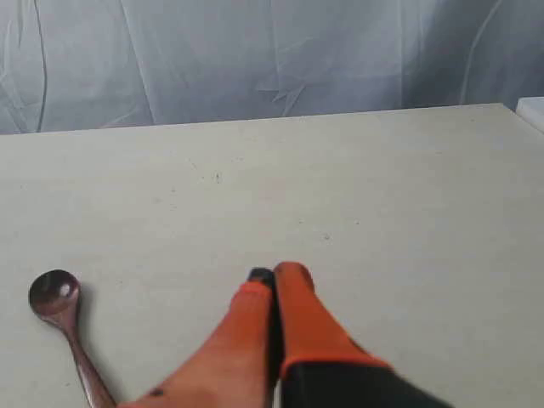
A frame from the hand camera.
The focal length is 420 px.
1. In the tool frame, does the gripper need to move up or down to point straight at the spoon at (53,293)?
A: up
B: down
B
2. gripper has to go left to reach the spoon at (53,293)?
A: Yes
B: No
A
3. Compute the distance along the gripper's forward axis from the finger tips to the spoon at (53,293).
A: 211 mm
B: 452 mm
A
